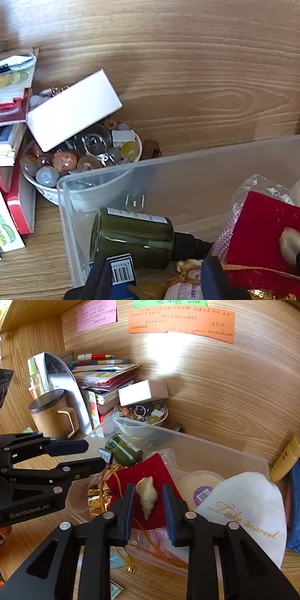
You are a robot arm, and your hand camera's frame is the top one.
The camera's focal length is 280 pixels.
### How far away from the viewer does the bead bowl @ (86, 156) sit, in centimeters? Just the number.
21.1

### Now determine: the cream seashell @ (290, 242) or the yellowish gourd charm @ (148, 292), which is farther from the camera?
yellowish gourd charm

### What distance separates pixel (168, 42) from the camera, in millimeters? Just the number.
264

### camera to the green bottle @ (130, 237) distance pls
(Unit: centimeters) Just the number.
17.0

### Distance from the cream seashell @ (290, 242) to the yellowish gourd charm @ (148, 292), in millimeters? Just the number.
88

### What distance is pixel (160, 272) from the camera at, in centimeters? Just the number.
17.7

